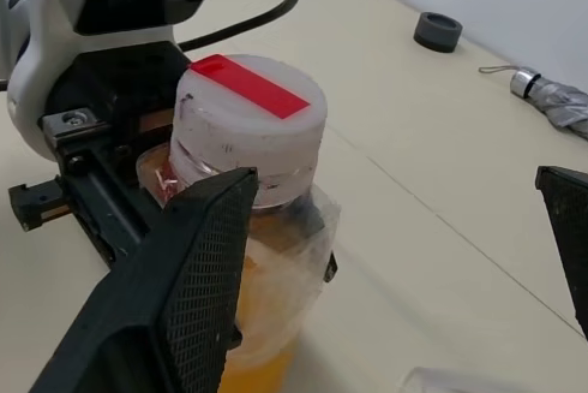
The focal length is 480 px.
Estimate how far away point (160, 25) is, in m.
0.165
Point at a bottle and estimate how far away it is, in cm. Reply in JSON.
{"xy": [249, 112], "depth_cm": 12.1}
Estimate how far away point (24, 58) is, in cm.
16.2
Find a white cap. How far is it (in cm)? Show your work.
Pixel: (225, 131)
Edge pixels: (174, 114), (319, 144)
Size in pixels = √((319 - 174)² + (144 - 114)²) = 148 px
Actual size ≈ 3.9 cm
Distance = focal length × actual size / size in pixels = 480 × 3.9 / 148 = 12.6 cm
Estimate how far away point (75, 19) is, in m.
0.139
